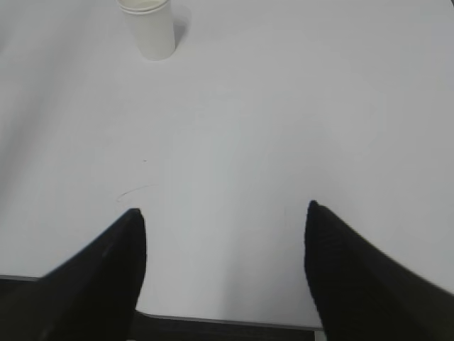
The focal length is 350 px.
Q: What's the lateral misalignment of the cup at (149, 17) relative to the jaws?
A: left by 8.9 centimeters
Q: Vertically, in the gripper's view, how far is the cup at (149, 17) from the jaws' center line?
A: up by 5.1 centimeters
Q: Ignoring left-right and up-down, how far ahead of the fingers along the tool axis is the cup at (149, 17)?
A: 38.4 centimeters
